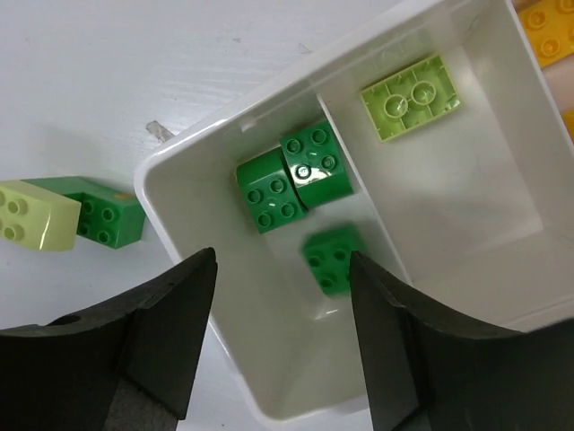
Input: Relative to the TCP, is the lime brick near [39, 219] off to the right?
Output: no
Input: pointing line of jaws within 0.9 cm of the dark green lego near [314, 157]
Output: no
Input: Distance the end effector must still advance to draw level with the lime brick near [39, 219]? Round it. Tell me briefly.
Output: 5 cm along the approach axis.
